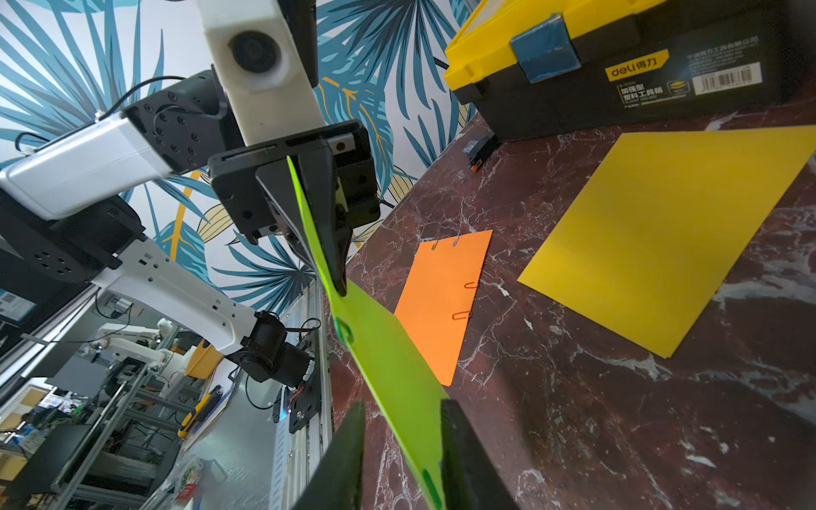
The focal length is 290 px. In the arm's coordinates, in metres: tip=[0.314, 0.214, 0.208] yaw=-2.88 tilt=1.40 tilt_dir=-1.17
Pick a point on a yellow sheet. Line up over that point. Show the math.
Yellow sheet: pixel (641, 250)
Where the gripper would land: below the image
Offset right in the image ≈ 0.128 m
Offset up in the image ≈ 0.165 m
Image right, in the arm's axes = (cos(yaw), sin(yaw)) = (cos(-2.88), sin(-2.88)) = (-0.966, -0.259)
Image up, in the arm's axes = (-sin(yaw), cos(yaw)) = (0.259, -0.966)
Move = offset right × image right + offset up × image up = 0.128 × (-0.966, -0.259) + 0.165 × (0.259, -0.966) = (-0.081, -0.193) m
New position = tip + move = (0.314, 0.214) + (-0.081, -0.193) = (0.233, 0.021) m
Length of the move = √((-0.081)² + (-0.193)²) = 0.209 m
Lined up before the move (within 0.02 m)? 0.209 ≥ 0.02, so no
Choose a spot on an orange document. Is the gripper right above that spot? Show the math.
Orange document: pixel (437, 296)
Where the gripper would land: below the image
Offset right in the image ≈ -0.096 m
Offset up in the image ≈ 0.246 m
Image right, in the arm's axes = (cos(yaw), sin(yaw)) = (cos(-2.88), sin(-2.88)) = (-0.966, -0.259)
Image up, in the arm's axes = (-sin(yaw), cos(yaw)) = (0.259, -0.966)
Move = offset right × image right + offset up × image up = -0.096 × (-0.966, -0.259) + 0.246 × (0.259, -0.966) = (0.156, -0.213) m
New position = tip + move = (0.314, 0.214) + (0.156, -0.213) = (0.470, 0.001) m
Length of the move = √(0.156² + (-0.213)²) = 0.264 m
Lined up (within 0.02 m)? 0.264 ≥ 0.02, so no
